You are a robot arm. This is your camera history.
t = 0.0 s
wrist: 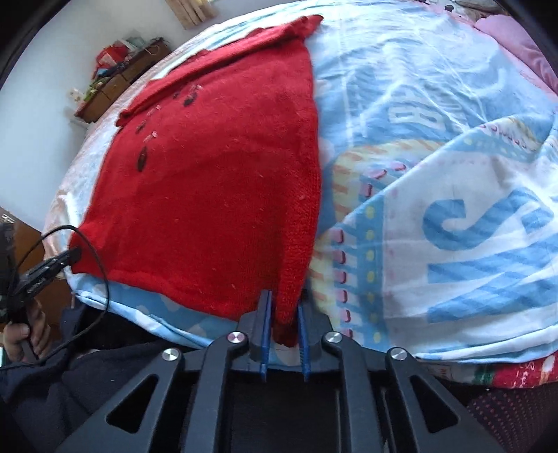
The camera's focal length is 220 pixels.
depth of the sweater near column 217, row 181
roughly 14.5 cm
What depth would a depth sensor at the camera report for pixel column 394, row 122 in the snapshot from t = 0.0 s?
roughly 11.3 cm
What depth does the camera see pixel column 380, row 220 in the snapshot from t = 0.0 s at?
roughly 10.6 cm
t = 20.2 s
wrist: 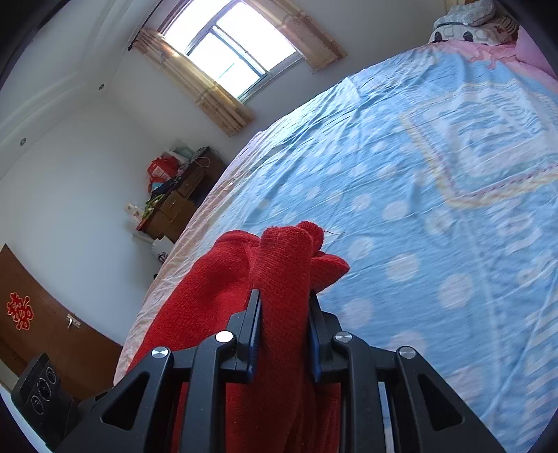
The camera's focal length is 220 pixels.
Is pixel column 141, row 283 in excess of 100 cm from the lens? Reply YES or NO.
YES
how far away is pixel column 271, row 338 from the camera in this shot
roughly 8.9 cm
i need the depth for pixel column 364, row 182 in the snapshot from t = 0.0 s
roughly 11.2 cm
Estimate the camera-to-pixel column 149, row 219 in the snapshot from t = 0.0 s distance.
roughly 16.6 cm
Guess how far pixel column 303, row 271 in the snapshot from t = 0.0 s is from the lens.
roughly 10.7 cm
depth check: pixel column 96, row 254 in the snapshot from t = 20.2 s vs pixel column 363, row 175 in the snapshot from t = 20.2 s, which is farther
pixel column 96, row 254 in the snapshot from t = 20.2 s
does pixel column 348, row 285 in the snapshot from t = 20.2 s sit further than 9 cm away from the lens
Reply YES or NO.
YES
